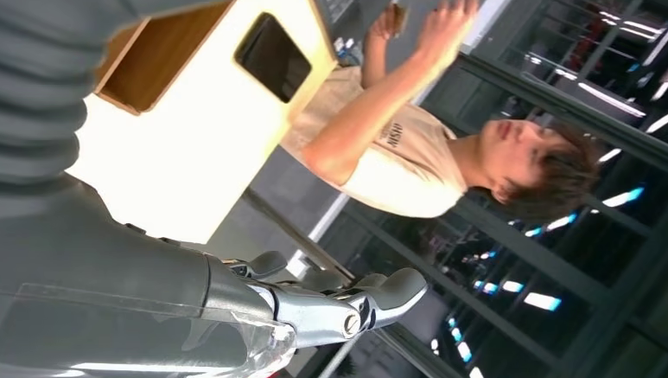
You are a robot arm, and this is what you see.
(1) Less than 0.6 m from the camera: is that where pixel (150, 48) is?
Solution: Yes.
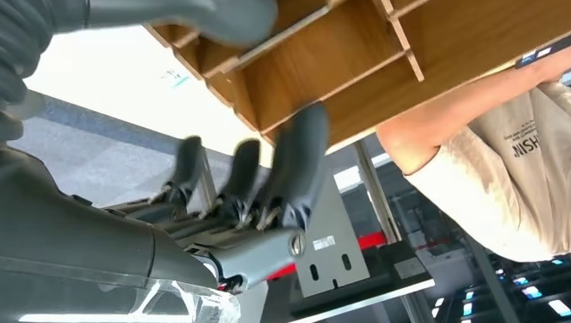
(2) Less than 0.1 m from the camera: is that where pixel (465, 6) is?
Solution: No.
